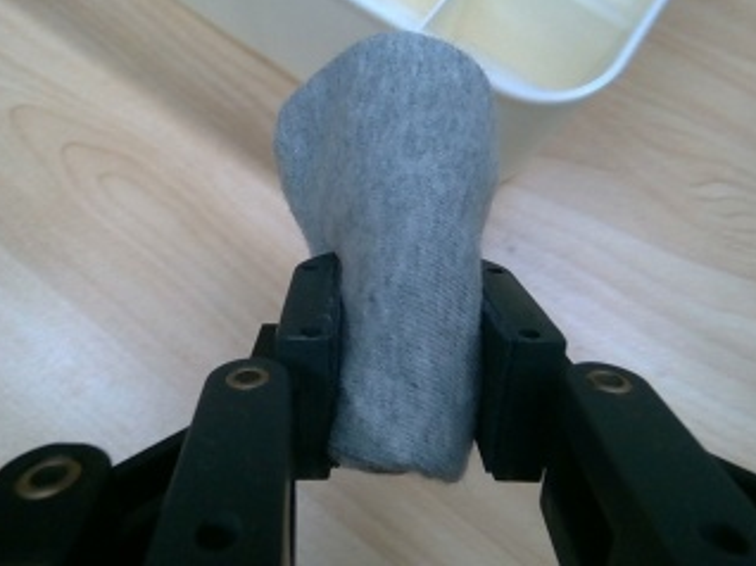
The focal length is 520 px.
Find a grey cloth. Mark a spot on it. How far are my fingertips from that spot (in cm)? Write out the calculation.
Where the fingertips would meet: pixel (396, 320), depth ≈ 11.2 cm
Grey cloth: pixel (386, 141), depth ≈ 8.2 cm
Ahead = object depth - fingertip depth = 8.2 - 11.2 = -3.0 cm
Right of the fingertips ≈ -0.4 cm
Down from the fingertips ≈ -3.1 cm
Straight-line distance = √(ahead² + right² + down²) = √((-3.0)² + (-0.4)² + (-3.1)²) = 4.3 cm
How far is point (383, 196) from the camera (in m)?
0.082
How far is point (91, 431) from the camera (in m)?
0.190
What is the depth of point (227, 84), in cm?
22.0
